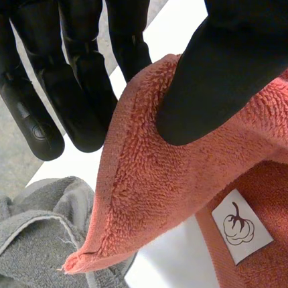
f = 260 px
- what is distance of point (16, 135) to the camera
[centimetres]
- 63.4 centimetres
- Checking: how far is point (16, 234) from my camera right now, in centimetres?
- 27.3 centimetres
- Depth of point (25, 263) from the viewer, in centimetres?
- 25.1 centimetres
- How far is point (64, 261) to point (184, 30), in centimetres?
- 48.5 centimetres
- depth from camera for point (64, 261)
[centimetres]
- 24.6 centimetres
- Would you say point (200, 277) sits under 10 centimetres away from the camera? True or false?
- False
